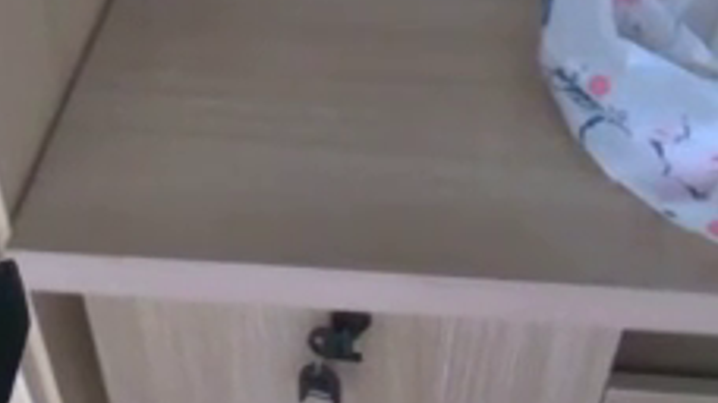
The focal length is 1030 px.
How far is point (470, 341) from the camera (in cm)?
56.0
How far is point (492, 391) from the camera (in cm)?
59.3
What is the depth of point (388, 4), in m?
0.66
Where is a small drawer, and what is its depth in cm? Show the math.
Pixel: (464, 376)
Opposite edges: (98, 350), (601, 385)
Apparent size = sqrt((601 - 98)**2 + (385 - 350)**2) = 504 px
Real size ~ 28.6 cm
Depth = focal length * real size / apparent size = 1030 * 28.6 / 504 = 58.4 cm
